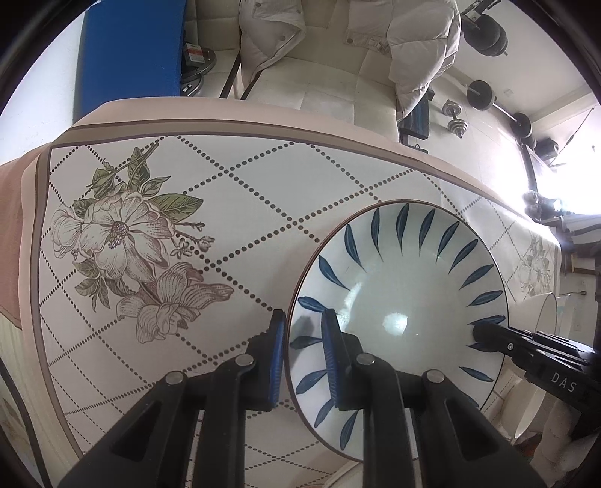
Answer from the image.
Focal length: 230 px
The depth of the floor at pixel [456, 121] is 39.2 in.
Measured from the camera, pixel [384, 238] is 5.7 in away.
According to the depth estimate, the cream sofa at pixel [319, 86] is 19.4 in from the camera.
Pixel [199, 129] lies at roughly 5.8 in from the camera.
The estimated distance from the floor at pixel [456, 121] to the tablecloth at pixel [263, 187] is 59.2 in.
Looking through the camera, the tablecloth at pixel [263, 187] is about 6.1 in away.
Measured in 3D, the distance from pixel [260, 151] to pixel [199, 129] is 2.1 in.
